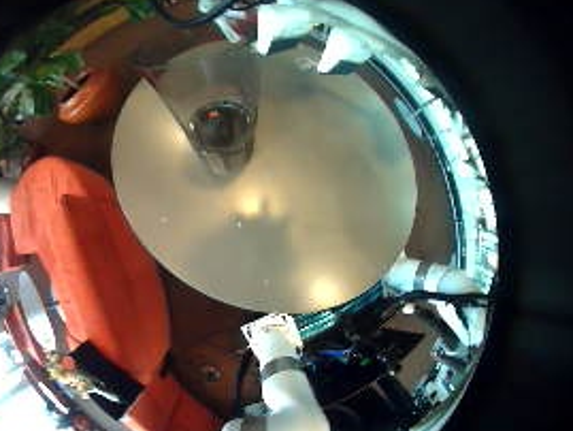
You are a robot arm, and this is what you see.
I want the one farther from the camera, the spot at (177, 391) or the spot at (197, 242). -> The spot at (177, 391) is further.
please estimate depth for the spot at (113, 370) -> About 16.7 cm from the camera.
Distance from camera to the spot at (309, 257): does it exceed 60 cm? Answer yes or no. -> no
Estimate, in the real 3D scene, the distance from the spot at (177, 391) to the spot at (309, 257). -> I get 164.2 cm.
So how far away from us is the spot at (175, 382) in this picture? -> Depth: 63.8 cm.
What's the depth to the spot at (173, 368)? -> It's roughly 71.6 cm from the lens.
